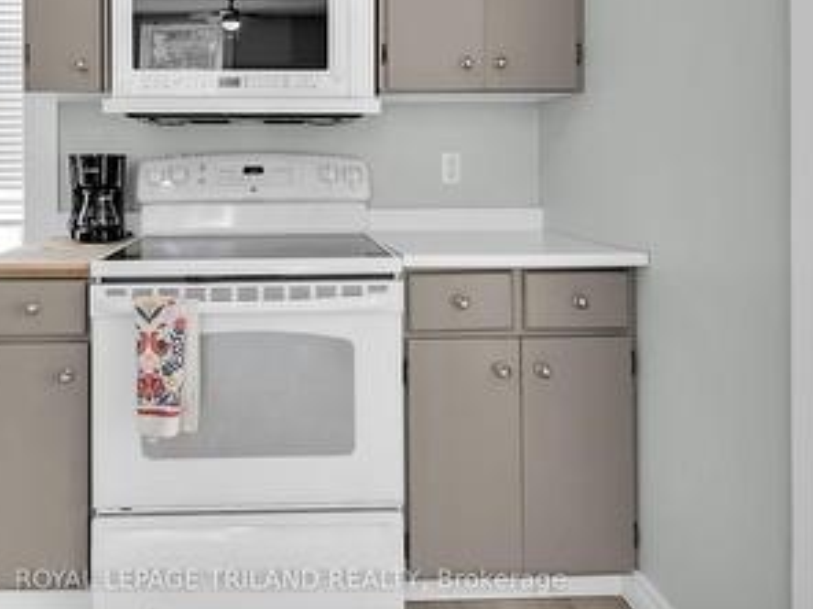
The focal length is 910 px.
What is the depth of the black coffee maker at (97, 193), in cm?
276.2
